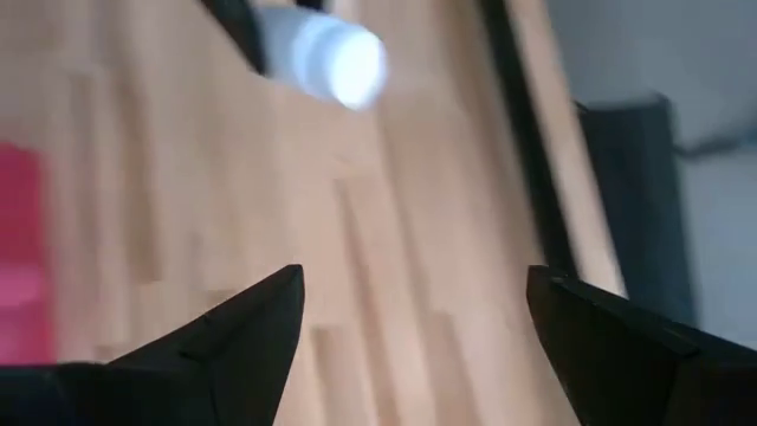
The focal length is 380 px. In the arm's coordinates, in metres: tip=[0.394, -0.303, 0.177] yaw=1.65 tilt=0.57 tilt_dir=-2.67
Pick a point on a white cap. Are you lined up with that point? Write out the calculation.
White cap: at (324, 53)
Where the gripper would land: (458, 277)
Error right in the picture: about -0.046 m
Error up in the picture: about 0.098 m
Picture right, in the arm's axes = (cos(yaw), sin(yaw)) = (cos(1.65), sin(1.65)) = (-0.079, 0.997)
Picture up, in the arm's axes = (-sin(yaw), cos(yaw)) = (-0.997, -0.079)
Move = error right * picture right + error up * picture up = -0.046 * (-0.079, 0.997) + 0.098 * (-0.997, -0.079) = (-0.094, -0.054) m
Goal = tip + move = (0.394, -0.303) + (-0.094, -0.054) = (0.300, -0.357) m
Distance to move = sqrt((-0.094)^2 + (-0.054)^2) = 0.108 m
Lined up (within 0.02 m)? 0.108 >= 0.02, so no
